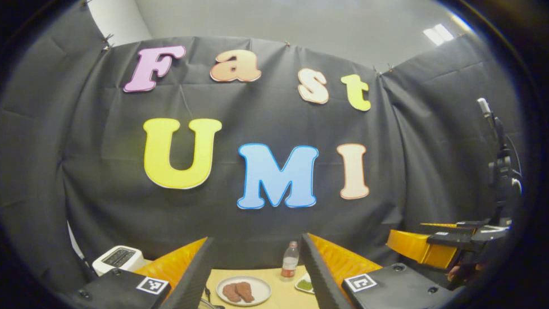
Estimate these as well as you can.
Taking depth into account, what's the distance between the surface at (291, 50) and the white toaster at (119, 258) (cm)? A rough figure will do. approx. 136 centimeters
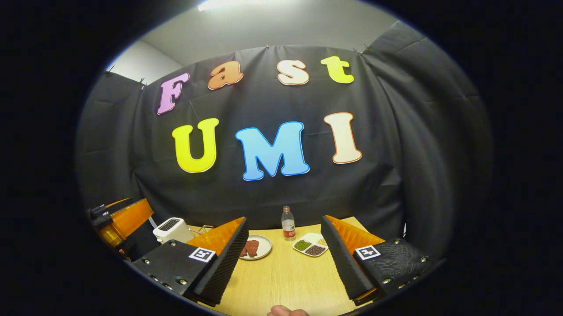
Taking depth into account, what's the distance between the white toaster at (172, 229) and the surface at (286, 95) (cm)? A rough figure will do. approx. 95 centimeters
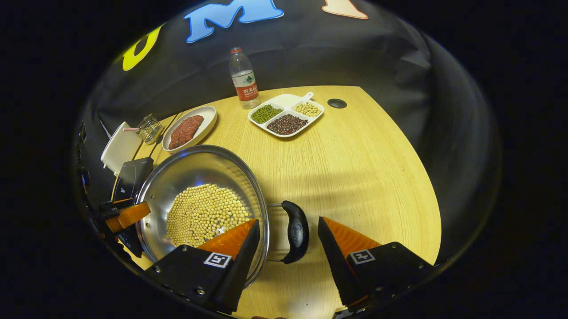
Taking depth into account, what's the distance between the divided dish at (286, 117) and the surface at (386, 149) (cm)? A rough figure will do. approx. 24 centimeters
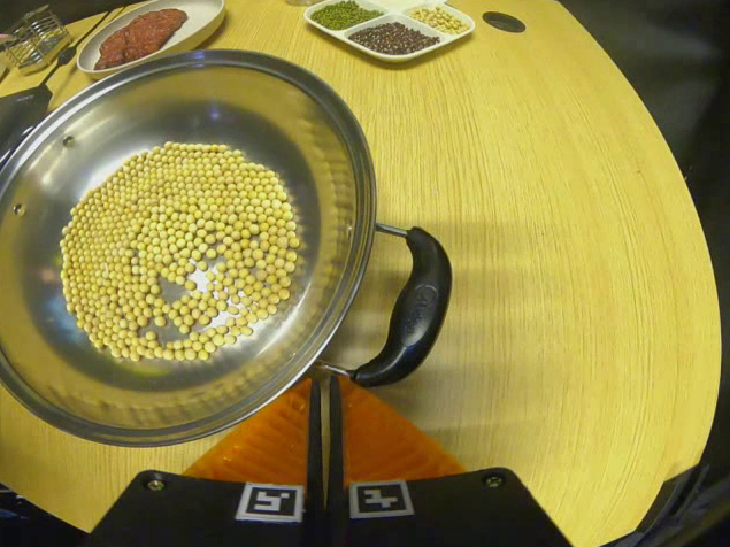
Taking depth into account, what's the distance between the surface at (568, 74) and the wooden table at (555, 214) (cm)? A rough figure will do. approx. 22 centimeters
